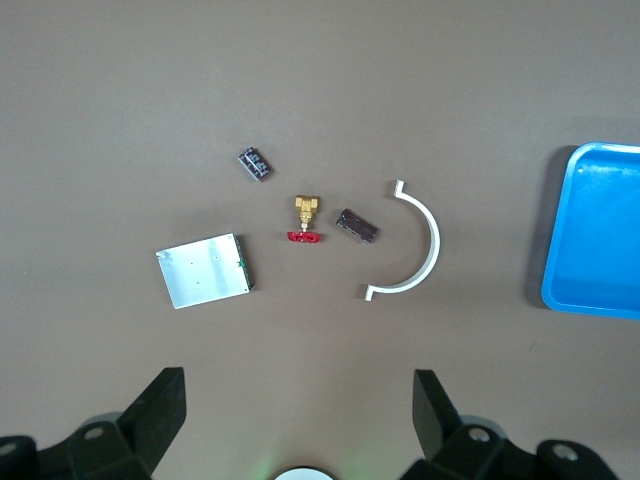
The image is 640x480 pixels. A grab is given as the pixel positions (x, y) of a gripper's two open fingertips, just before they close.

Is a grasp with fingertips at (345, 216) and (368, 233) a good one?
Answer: No

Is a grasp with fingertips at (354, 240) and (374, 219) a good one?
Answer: Yes

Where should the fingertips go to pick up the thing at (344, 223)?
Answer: [[349, 237], [365, 212]]

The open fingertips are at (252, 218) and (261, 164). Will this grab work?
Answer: No

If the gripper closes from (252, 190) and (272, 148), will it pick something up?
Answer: Yes

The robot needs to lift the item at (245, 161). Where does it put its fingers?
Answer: [[245, 174], [268, 153]]

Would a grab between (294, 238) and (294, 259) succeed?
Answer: No

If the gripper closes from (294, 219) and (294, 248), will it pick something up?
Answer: Yes

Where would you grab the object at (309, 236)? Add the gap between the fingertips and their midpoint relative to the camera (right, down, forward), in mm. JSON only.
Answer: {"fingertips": [[304, 245], [305, 223]], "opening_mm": 35, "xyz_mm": [-29, -15, 625]}

